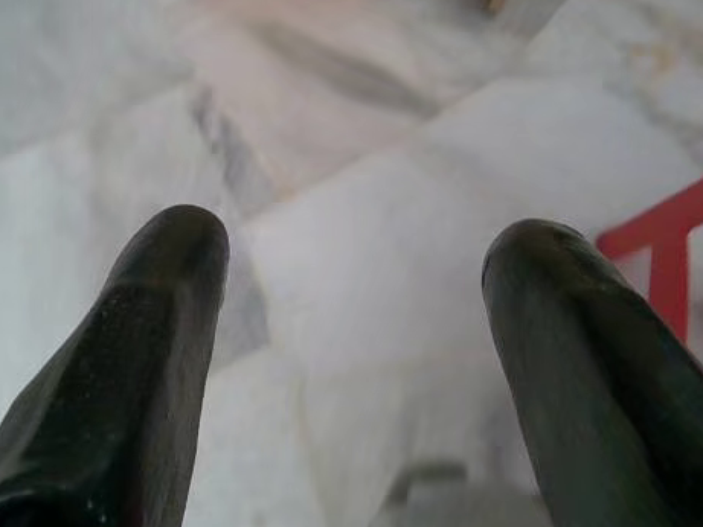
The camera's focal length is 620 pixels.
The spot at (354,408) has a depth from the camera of 0.586 meters.
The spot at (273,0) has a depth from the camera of 0.780 meters.
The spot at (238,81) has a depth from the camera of 0.726 meters.
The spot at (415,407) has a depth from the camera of 0.593 meters.
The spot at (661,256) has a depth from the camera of 0.570 meters.
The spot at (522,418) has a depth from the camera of 0.098 meters.
